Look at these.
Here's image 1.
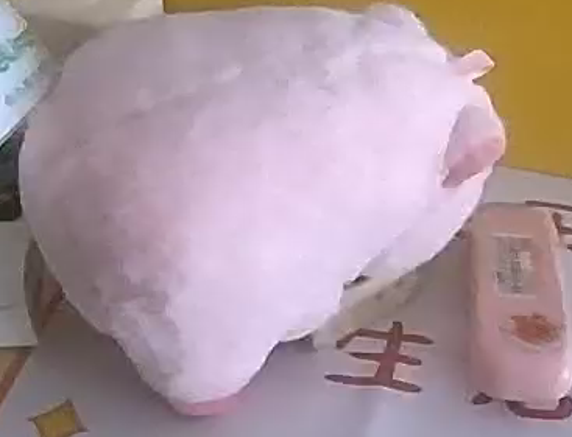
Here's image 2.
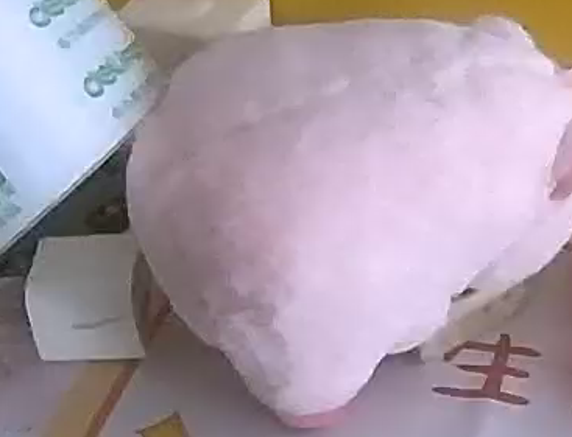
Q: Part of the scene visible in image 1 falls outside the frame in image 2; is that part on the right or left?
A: right
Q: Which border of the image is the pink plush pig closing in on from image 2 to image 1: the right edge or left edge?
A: left edge
